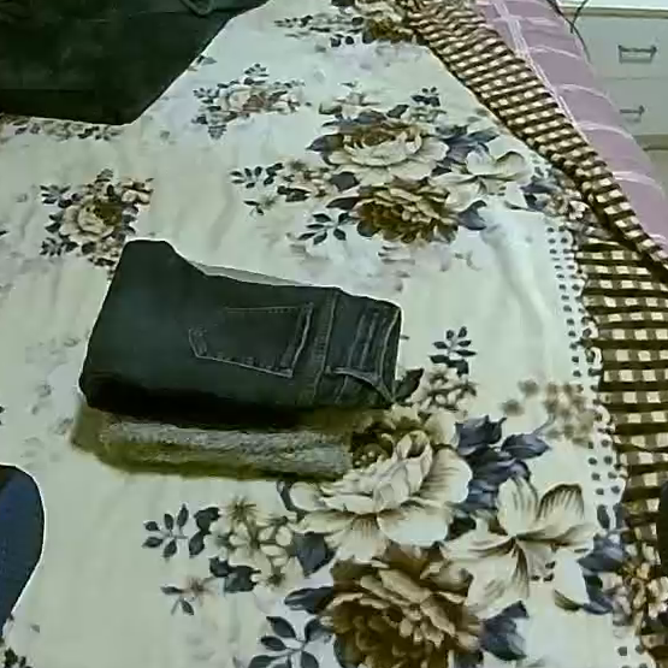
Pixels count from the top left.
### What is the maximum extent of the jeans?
12.7 in

